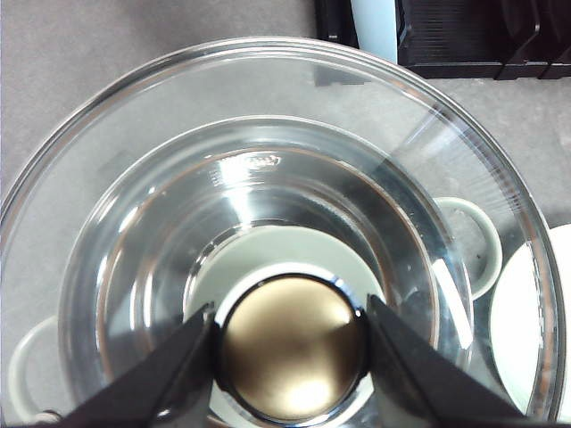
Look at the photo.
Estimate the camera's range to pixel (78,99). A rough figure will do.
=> 0.39 m
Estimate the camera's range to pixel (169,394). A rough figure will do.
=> 0.08 m
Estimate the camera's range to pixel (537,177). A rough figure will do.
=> 0.42 m
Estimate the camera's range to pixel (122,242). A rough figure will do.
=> 0.18 m
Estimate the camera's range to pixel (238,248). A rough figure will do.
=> 0.13 m
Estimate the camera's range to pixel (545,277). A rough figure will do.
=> 0.17 m
